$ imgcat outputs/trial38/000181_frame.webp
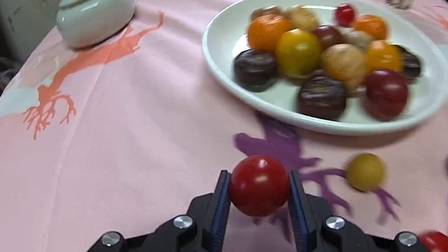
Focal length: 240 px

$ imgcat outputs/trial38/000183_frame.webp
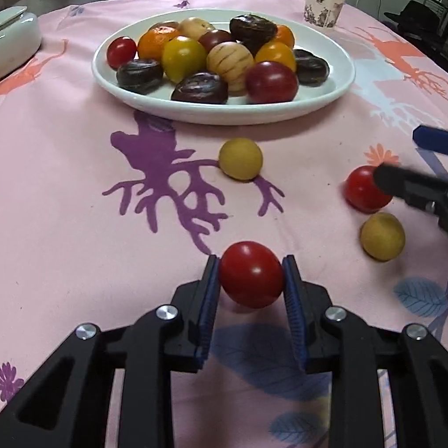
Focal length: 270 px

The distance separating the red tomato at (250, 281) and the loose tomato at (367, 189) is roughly 9 cm.
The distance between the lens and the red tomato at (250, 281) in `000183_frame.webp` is 10 cm.
